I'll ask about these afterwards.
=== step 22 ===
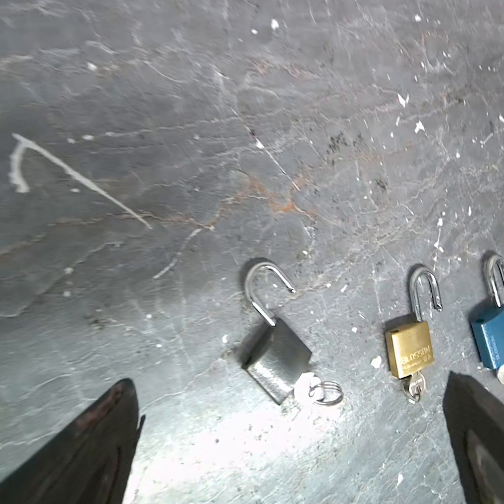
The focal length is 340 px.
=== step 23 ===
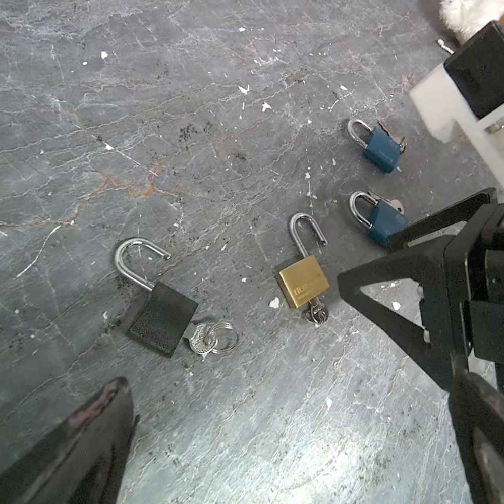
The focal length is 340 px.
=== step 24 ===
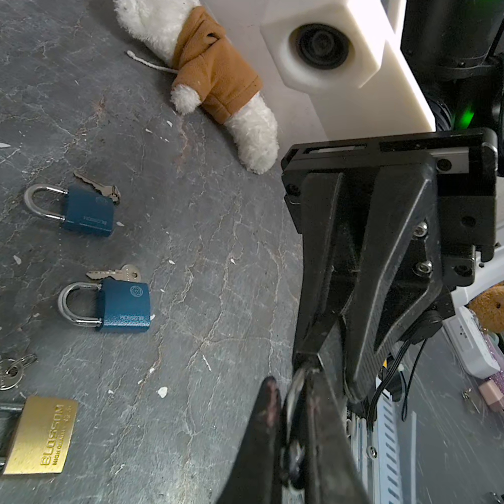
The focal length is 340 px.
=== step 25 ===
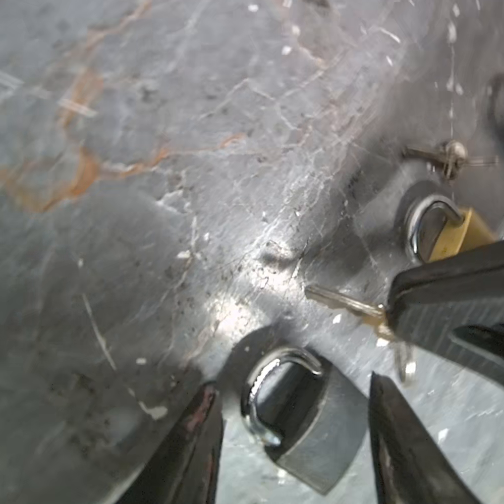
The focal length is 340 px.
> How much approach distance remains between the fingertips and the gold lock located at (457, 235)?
55 millimetres
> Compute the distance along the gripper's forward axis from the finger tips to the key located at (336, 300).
28 millimetres
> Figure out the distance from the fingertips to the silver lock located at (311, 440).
19 millimetres
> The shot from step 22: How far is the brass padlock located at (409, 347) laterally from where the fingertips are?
right 78 millimetres
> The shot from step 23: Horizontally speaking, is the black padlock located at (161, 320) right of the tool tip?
no
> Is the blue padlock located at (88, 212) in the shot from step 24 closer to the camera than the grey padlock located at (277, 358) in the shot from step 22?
no
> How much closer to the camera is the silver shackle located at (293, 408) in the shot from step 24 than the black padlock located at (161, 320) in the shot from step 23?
112 millimetres
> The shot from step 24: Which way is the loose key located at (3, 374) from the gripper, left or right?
left
